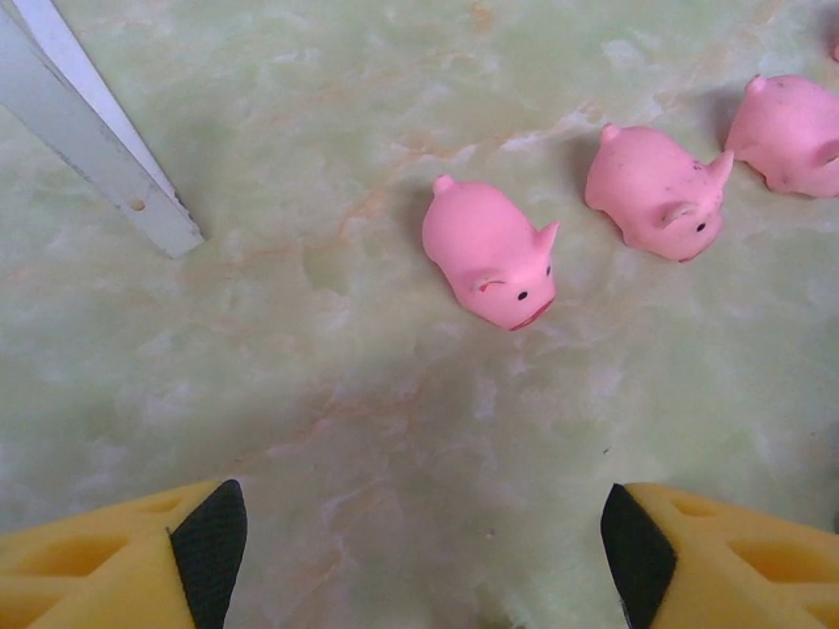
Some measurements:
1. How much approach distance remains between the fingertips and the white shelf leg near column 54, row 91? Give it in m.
0.034 metres
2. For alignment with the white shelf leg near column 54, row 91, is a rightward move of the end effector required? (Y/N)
N
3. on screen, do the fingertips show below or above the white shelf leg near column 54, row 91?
below
